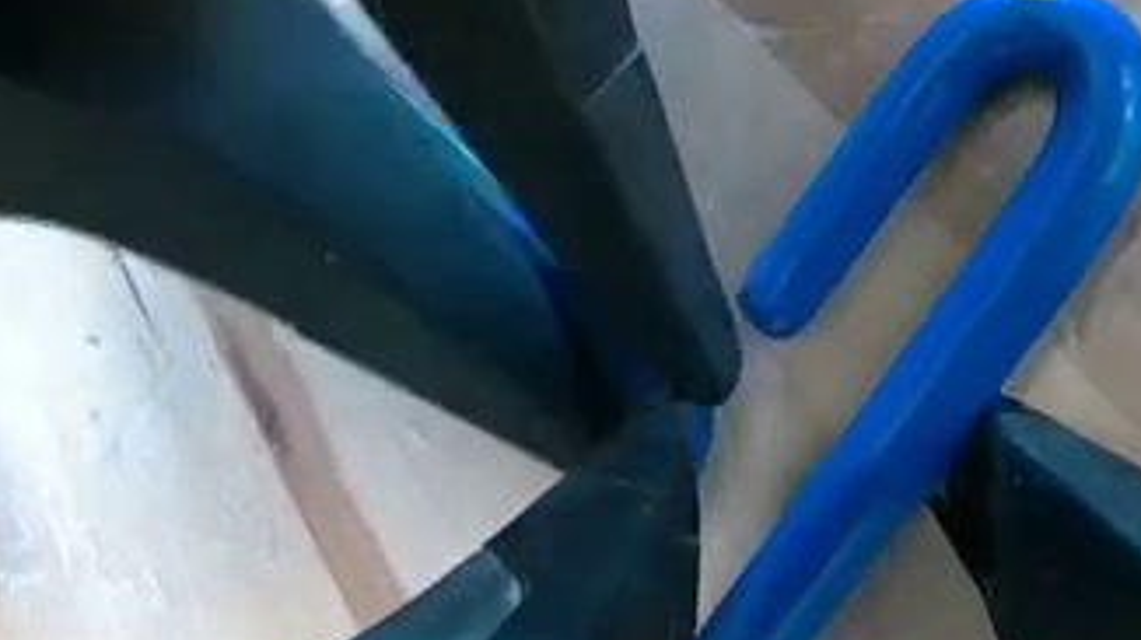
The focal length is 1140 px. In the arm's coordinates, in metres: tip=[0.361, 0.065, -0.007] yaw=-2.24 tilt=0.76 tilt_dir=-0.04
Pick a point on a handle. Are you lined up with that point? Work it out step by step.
Handle: pixel (915, 445)
Where the gripper would land if it went straight down: (859, 450)
Gap right in the picture ≈ 0.006 m
Gap up in the picture ≈ 0.001 m
Picture right, in the arm's axes = (cos(yaw), sin(yaw)) = (cos(-2.24), sin(-2.24)) = (-0.620, -0.784)
Picture up, in the arm's axes = (-sin(yaw), cos(yaw)) = (0.784, -0.620)
Move = gap right * picture right + gap up * picture up = 0.006 * (-0.620, -0.784) + 0.001 * (0.784, -0.620) = (-0.003, -0.005) m
Target = tip + move = (0.361, 0.065) + (-0.003, -0.005) = (0.358, 0.060) m
Length of the move = sqrt((-0.003)^2 + (-0.005)^2) = 0.006 m
Lined up (within 0.02 m)? 0.006 < 0.02, so yes
